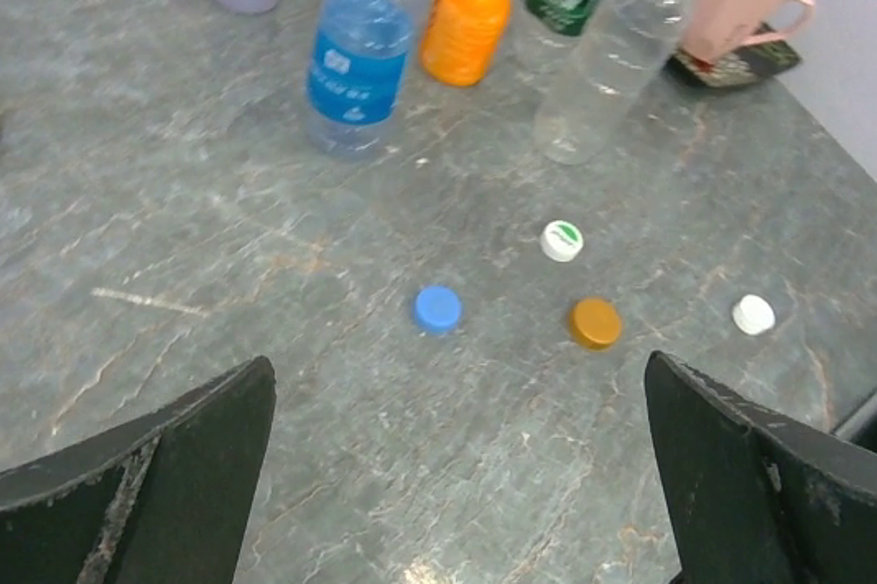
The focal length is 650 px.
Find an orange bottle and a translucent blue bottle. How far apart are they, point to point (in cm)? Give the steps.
Orange bottle: pixel (474, 0), depth: about 51.0 cm
Translucent blue bottle: pixel (375, 5), depth: about 39.5 cm
Difference across the image: about 8.3 cm
Depth difference = 51.0 - 39.5 = 11.5 cm
Straight-line distance = sqrt(difference across the image^2 + depth difference^2) = sqrt(8.3^2 + 11.5^2) = 14.2 cm
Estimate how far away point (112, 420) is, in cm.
35.3
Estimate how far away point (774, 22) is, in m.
0.786
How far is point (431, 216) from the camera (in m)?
0.495
